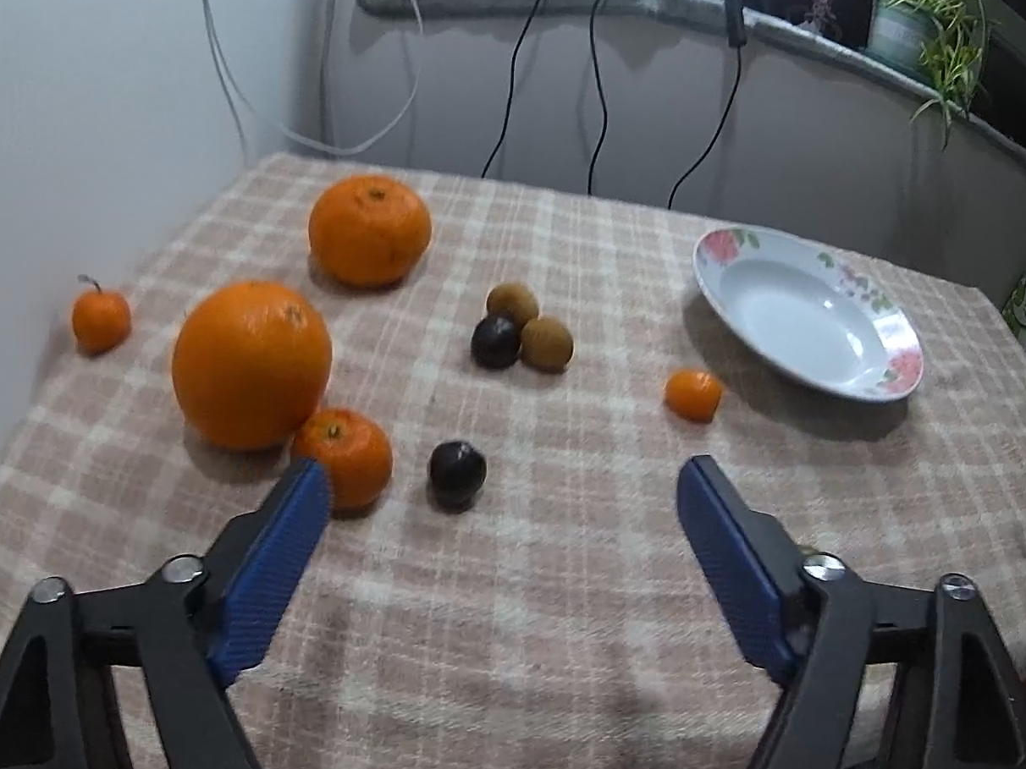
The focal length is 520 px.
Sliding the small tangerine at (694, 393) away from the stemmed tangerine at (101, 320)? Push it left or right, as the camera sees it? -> Right.
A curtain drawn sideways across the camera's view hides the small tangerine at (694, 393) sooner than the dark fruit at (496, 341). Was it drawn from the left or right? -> Right.
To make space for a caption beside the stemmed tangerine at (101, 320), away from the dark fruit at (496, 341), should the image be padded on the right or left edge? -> Left.
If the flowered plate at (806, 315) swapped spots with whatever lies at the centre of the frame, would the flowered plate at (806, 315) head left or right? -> Left.
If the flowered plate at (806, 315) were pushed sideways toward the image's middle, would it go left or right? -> Left.
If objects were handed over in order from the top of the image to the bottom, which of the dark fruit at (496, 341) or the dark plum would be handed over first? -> The dark fruit.
